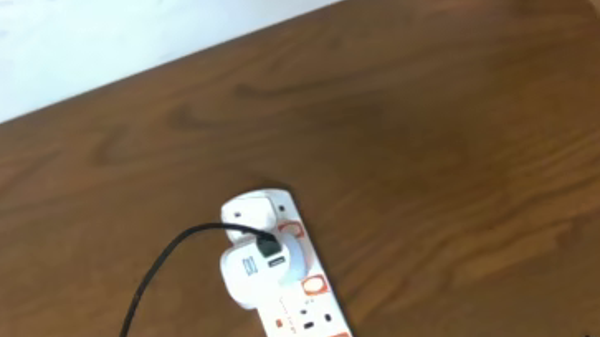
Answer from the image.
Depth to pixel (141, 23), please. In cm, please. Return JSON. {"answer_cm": 56.9}
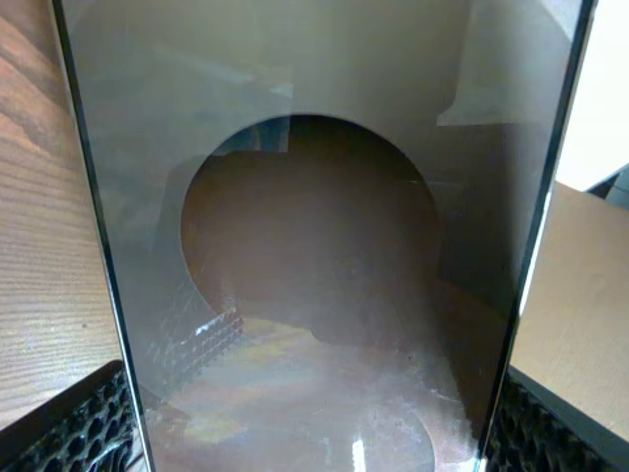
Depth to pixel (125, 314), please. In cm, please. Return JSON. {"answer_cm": 8.3}
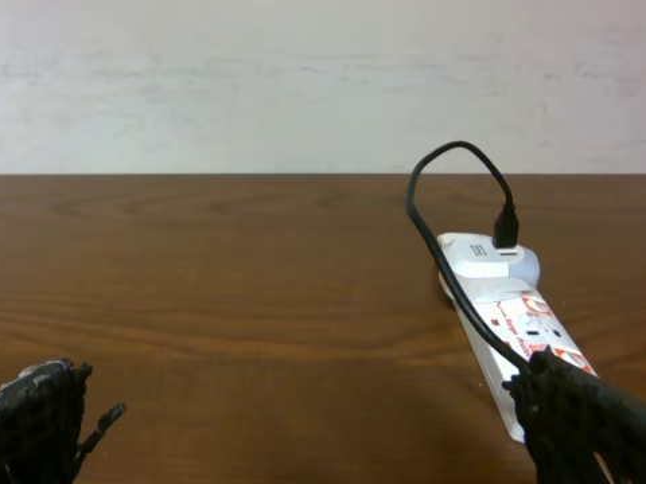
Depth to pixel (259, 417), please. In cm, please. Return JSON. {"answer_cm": 28.5}
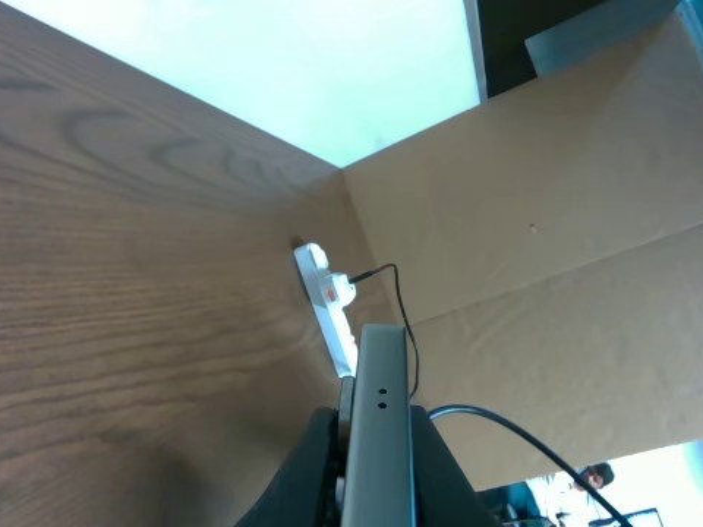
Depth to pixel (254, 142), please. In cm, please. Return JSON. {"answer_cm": 74.4}
